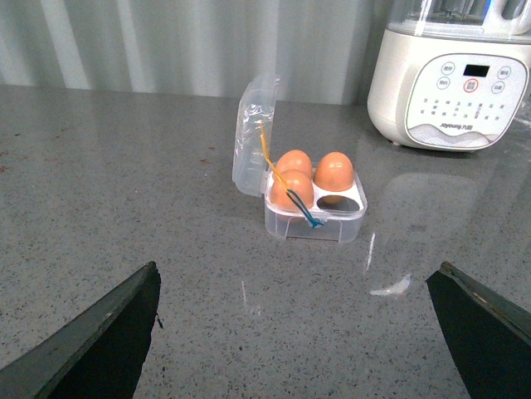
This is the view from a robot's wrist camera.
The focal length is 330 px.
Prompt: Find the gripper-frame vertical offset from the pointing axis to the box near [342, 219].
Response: The TCP, moving up or down in the gripper's own frame to center on the box near [342, 219], needs to go 9.6 cm down.

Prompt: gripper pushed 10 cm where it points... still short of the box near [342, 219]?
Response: yes

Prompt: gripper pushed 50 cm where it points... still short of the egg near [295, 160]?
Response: no

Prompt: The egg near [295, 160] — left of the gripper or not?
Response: no

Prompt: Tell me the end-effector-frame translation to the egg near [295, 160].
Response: Using the gripper's own axes, the move from the fingertips to the egg near [295, 160] is 2.4 cm right, 6.4 cm down and 24.6 cm forward.

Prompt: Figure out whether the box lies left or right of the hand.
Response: For alignment with the box, the direction of travel is right.

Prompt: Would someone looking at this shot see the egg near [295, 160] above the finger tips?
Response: Yes.

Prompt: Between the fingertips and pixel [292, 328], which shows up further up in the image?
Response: The fingertips are further up in the image.

